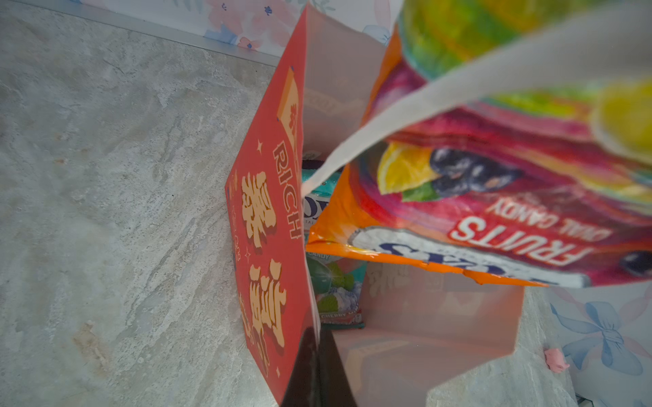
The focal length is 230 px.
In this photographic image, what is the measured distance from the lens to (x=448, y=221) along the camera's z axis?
0.242 feet

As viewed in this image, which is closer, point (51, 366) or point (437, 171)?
point (437, 171)

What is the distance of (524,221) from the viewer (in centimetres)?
6.7

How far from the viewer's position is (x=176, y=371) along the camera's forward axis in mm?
266

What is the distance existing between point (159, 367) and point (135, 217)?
0.17 meters

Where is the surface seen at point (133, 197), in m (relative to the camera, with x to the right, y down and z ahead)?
(-0.236, -0.013, 0.289)

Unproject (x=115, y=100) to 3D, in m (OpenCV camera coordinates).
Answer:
(-0.275, -0.135, 0.305)

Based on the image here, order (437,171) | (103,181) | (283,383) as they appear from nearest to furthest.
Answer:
(437,171) → (283,383) → (103,181)

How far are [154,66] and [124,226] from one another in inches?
8.73

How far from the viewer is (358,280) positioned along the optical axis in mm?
208

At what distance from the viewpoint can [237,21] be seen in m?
0.38

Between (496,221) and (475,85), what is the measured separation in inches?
1.62

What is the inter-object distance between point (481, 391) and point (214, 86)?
702 millimetres

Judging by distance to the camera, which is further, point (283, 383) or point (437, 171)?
point (283, 383)

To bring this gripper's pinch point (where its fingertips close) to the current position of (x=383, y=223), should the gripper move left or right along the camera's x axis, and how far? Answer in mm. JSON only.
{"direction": "right", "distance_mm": 24}

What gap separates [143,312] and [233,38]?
1.379 feet

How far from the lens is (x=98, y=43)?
313 millimetres

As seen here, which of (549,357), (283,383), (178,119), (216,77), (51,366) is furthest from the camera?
(549,357)

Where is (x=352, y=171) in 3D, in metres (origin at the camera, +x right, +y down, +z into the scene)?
(0.011, -0.012, 0.079)

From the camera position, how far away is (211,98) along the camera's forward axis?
0.36 meters

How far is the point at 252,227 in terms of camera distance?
173mm

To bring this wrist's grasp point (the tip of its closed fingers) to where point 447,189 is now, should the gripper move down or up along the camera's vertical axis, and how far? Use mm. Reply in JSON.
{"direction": "up", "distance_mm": 56}

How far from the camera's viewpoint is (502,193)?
0.06 m

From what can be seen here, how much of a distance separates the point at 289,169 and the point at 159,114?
32.6 centimetres

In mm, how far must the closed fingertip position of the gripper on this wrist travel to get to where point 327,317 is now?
120

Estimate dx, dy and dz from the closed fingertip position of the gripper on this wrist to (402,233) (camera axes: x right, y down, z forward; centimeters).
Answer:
(3.1, -4.2, -0.9)

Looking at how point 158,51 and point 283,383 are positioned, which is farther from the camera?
point 158,51
